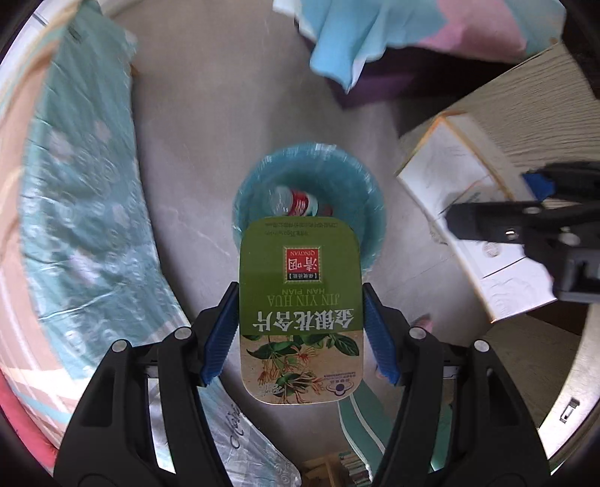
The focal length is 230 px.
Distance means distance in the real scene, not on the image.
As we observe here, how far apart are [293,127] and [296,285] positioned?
58.9 cm

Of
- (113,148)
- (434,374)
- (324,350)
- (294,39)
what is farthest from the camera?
(294,39)

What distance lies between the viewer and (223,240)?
595 mm

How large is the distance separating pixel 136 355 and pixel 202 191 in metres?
0.585

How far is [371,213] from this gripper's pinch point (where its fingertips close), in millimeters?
286

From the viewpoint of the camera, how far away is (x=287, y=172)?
41.3 centimetres

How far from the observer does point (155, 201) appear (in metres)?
0.566

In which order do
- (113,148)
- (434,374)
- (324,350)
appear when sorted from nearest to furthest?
(434,374)
(324,350)
(113,148)

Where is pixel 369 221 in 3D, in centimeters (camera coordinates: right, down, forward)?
(11.8, -2.6, 38.8)

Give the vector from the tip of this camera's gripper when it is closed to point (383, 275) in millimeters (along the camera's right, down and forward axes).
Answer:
(238, 78, 509)

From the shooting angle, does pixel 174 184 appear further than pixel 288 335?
Yes

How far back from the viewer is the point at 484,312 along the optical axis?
0.699 m

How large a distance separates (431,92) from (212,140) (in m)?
0.726

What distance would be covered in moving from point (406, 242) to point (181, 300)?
2.255 feet

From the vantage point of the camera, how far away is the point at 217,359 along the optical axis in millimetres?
74

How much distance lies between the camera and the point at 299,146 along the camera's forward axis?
1.121 feet

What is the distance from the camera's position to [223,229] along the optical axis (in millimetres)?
593

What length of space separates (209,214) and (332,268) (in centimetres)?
55.6

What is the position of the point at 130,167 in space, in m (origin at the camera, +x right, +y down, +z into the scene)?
(-0.405, -0.165, 0.418)

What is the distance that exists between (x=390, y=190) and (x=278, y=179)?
36.7cm

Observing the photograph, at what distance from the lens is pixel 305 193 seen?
49.4 cm

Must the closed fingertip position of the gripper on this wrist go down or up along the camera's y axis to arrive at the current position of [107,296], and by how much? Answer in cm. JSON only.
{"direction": "down", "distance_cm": 6.0}

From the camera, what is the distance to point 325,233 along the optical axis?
10.8cm

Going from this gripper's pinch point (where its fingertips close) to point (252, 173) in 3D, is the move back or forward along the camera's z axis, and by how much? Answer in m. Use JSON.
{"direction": "forward", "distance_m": 0.200}

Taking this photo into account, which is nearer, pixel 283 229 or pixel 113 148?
pixel 283 229

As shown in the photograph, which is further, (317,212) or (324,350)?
(317,212)

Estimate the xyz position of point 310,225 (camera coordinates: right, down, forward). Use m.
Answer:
(0.004, -0.005, 0.108)
